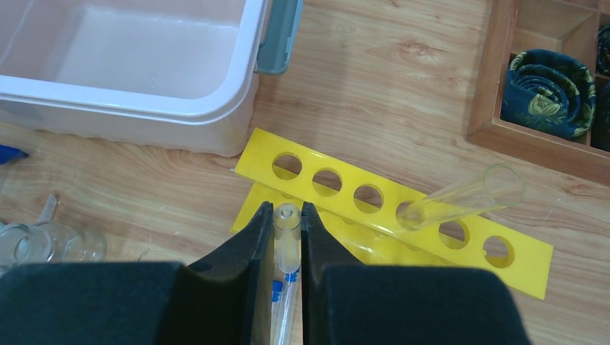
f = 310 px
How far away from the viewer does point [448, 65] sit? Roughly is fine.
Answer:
14 inches or so.
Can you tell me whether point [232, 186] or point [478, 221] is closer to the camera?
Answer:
That would be point [478, 221].
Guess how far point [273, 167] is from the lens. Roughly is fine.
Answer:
The depth is 9 inches.
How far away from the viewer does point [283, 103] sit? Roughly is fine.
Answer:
Estimated at 14 inches.
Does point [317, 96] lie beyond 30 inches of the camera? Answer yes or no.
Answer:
No.
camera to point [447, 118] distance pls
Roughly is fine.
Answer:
It's about 13 inches away.
